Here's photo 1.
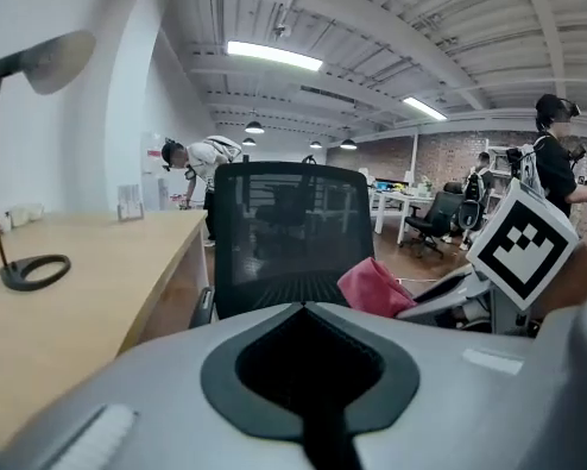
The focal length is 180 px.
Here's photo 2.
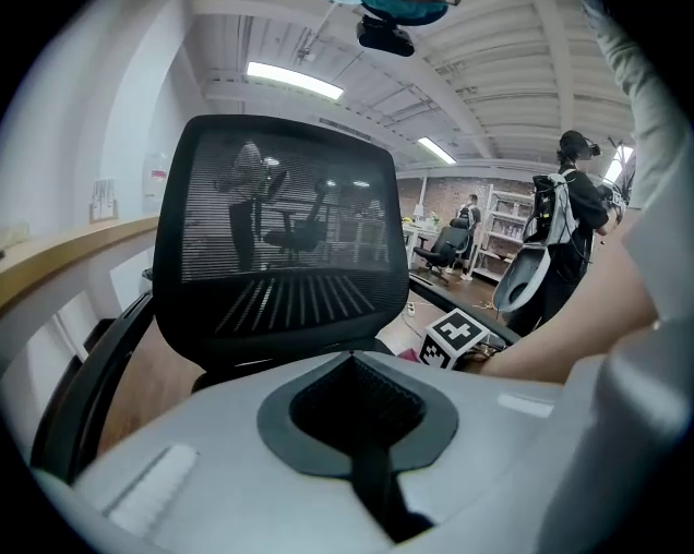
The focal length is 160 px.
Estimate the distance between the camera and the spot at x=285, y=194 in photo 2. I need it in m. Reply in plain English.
It's roughly 0.27 m from the lens.
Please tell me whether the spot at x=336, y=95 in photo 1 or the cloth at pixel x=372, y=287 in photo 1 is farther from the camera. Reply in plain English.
The spot at x=336, y=95 in photo 1, by depth.
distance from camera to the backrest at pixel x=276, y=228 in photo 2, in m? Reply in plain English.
Approximately 0.27 m.
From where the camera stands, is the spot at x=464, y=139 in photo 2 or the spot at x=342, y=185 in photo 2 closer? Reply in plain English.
The spot at x=342, y=185 in photo 2 sits closer.
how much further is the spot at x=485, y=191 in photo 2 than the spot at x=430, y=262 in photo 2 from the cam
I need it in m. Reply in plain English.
It's 0.70 m farther away.
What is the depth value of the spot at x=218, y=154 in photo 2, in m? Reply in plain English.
It's roughly 0.20 m from the lens.
